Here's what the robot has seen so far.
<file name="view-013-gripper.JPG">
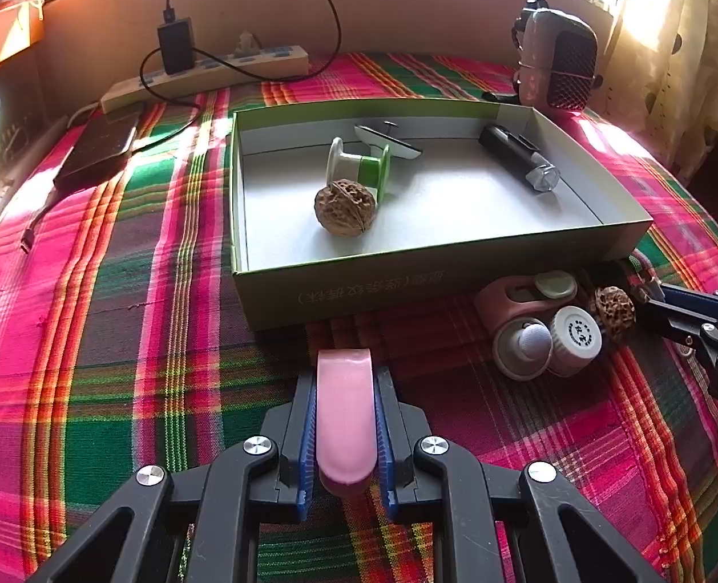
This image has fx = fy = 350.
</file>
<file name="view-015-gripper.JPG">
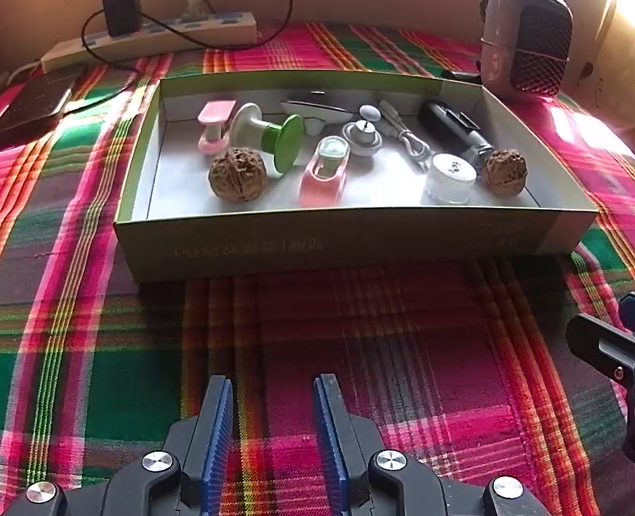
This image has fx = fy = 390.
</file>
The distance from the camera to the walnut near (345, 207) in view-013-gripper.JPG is 0.160 meters.
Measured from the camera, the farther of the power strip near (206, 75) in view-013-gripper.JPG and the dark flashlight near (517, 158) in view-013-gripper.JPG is the power strip.
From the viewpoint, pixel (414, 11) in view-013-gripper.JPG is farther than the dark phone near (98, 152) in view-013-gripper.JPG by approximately 0.195 meters.
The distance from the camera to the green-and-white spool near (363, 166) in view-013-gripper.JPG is 0.178 meters.
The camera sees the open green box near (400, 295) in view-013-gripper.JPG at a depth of 0.144 meters.
